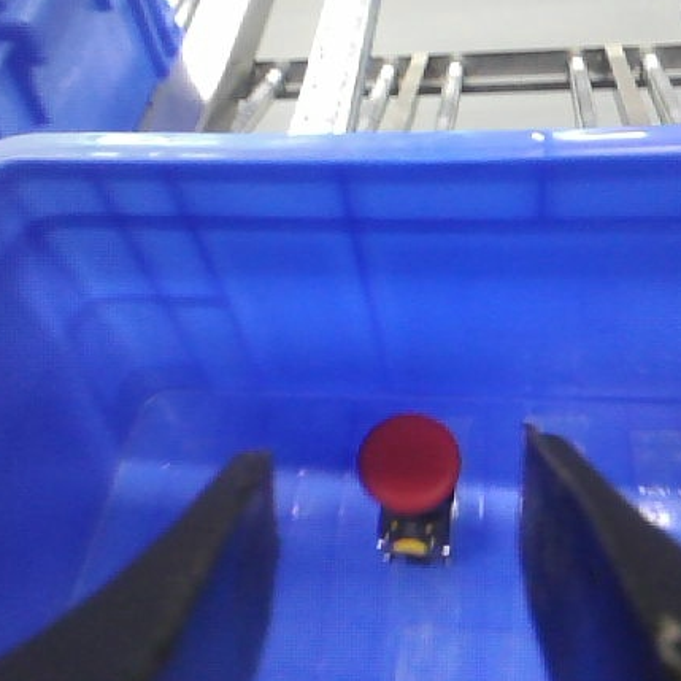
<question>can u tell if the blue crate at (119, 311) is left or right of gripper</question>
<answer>left</answer>
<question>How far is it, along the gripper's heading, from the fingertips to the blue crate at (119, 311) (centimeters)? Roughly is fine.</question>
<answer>22</answer>
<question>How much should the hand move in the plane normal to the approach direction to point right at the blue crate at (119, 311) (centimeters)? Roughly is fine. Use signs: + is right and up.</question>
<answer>(-12, -6)</answer>
